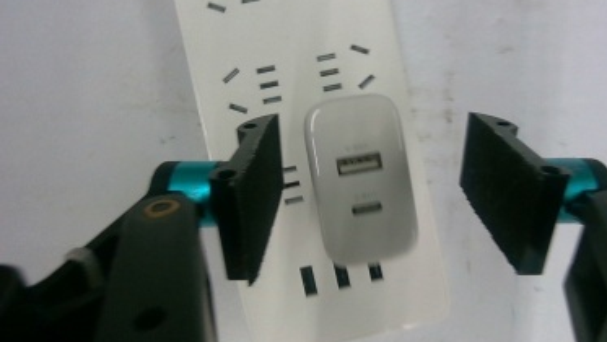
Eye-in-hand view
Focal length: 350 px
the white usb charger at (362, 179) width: 4 cm
